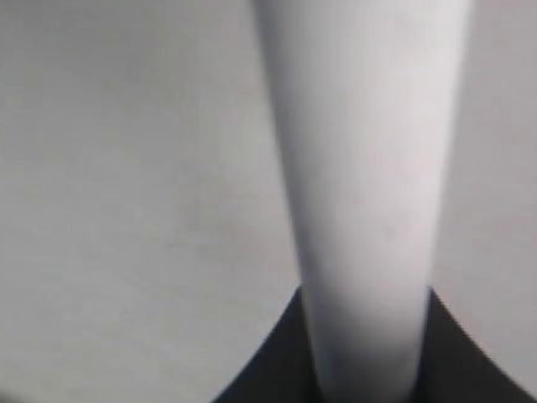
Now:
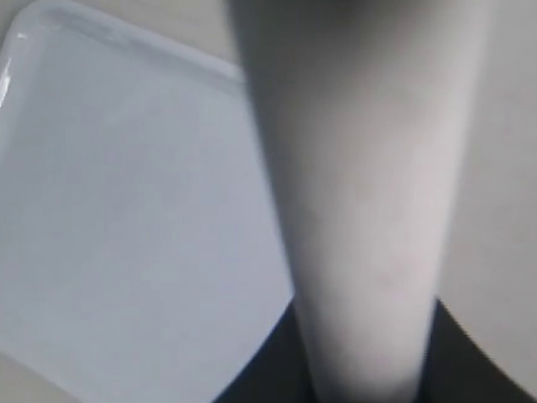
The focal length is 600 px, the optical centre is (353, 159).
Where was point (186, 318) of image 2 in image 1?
out of view
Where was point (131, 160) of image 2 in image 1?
out of view
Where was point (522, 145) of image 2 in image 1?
out of view
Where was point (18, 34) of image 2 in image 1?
out of view
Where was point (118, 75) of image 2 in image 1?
out of view
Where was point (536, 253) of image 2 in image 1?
out of view
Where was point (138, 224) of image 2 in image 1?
out of view
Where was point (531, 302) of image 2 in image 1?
out of view
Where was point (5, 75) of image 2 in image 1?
out of view
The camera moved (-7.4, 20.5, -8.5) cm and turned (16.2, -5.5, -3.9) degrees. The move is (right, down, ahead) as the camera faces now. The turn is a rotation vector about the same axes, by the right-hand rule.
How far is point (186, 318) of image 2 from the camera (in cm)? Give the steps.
In image 1: out of view, so can't triangulate
Depth ≈ 31.2 cm
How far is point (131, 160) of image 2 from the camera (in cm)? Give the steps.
In image 1: out of view, so can't triangulate
Depth ≈ 32.6 cm
